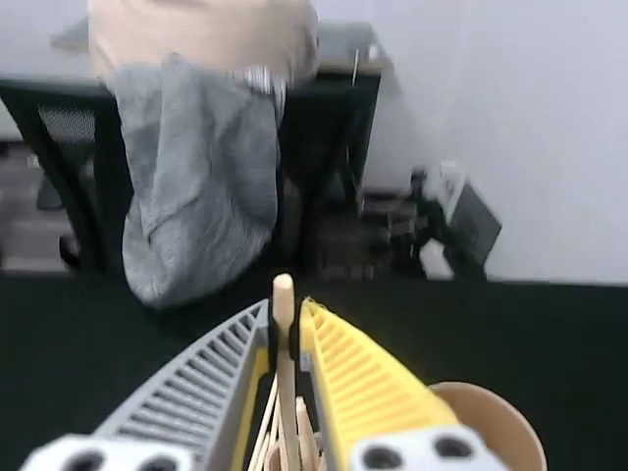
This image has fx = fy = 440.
<question>How far into the scene is pixel (343, 225), counting from the camera (metres)? No need to be exact. Tell me briefly.</question>
<answer>Looks like 2.0m.</answer>
<question>From the camera, how far is pixel (402, 34) (metres)? No need to be exact. Tell me briefly.</question>
<answer>Roughly 1.7m from the viewpoint.</answer>
<question>Now find how far the chopstick at (283, 290) is from pixel (343, 64). Answer in metres. No need to be exact. Tell me briefly.</question>
<answer>I get 1.5m.</answer>
<question>Between pixel (402, 34) and pixel (343, 225), what's the distance (metres)? No need to be exact. Tell me briefly.</question>
<answer>approx 0.8m</answer>
<question>what is distance of pixel (343, 64) to the camera
Answer in metres. No need to be exact. Tell me briefly.</question>
<answer>I'd estimate 1.5m.</answer>
